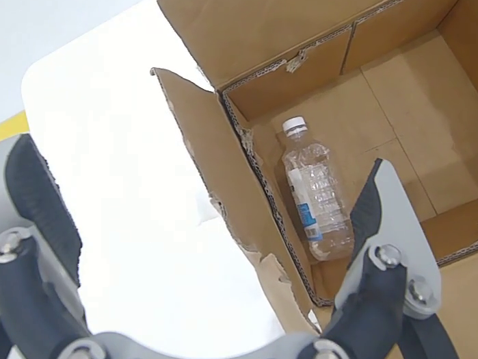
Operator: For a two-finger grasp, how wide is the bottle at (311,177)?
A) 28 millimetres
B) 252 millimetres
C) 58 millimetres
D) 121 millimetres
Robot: C
